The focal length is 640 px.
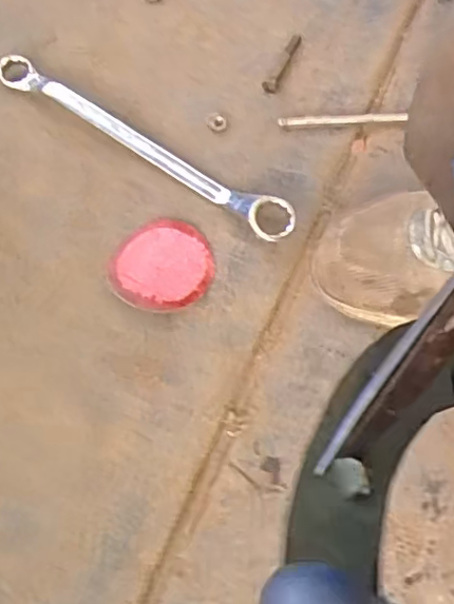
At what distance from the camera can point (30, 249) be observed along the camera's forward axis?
63.5 centimetres

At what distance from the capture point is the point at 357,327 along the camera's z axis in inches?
22.82

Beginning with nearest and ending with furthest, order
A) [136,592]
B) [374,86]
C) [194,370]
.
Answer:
[136,592] → [194,370] → [374,86]

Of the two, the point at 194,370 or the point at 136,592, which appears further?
the point at 194,370

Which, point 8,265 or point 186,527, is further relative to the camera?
point 8,265

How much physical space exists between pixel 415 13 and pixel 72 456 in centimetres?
58.6

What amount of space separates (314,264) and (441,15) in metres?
0.351

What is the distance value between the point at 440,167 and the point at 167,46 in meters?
0.563

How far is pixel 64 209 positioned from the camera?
0.644 m

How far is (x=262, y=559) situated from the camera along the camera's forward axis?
52.3 cm

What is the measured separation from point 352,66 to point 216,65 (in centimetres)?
14.9

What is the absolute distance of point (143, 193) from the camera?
641mm

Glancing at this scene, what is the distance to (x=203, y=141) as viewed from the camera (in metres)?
0.657

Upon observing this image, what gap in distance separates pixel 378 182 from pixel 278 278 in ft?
0.479

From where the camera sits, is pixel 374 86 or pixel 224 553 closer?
pixel 224 553

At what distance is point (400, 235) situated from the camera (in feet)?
1.790

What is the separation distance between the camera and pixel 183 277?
0.607 meters

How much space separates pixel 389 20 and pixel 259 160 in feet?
0.785

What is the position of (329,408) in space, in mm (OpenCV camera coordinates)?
(27, 28, 169)

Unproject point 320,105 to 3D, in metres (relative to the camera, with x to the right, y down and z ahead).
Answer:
(0.099, -0.207, 0.665)

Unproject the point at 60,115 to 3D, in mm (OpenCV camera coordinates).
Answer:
(-178, -200, 683)

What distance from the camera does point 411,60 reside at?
67.7 cm

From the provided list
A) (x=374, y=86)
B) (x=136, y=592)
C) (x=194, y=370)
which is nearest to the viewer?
(x=136, y=592)
